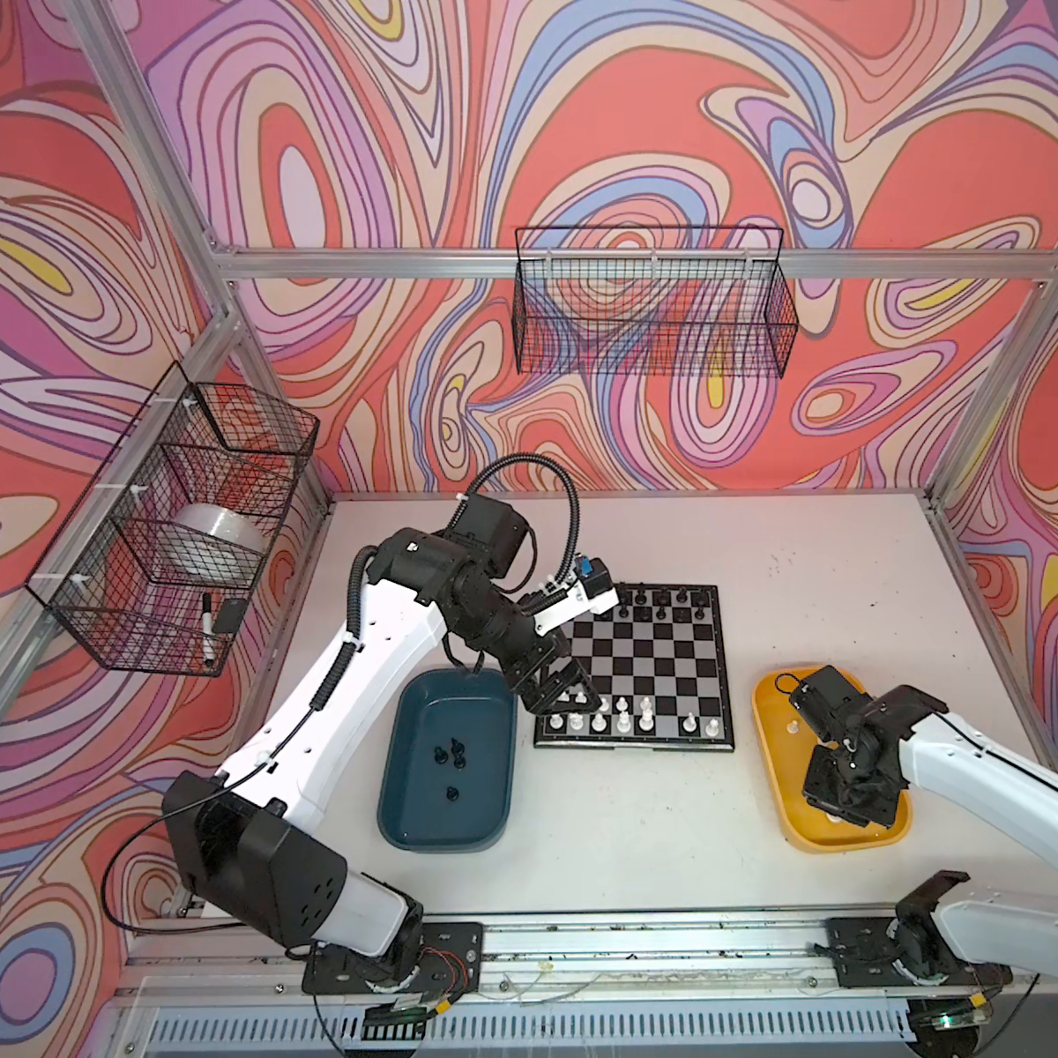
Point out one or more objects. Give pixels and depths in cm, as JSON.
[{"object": "teal plastic tray", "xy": [446, 782], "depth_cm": 88.7}, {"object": "black pieces in teal tray", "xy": [456, 756], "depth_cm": 89.0}]
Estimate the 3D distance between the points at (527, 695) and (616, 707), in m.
0.32
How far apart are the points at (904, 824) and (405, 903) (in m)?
0.59
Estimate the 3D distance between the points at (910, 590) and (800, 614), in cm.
21.0
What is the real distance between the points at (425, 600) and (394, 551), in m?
0.06
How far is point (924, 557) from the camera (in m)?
1.16
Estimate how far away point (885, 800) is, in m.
0.74
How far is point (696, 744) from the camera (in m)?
0.91
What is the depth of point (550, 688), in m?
0.62
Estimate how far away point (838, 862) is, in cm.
82.7
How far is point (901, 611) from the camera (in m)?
1.07
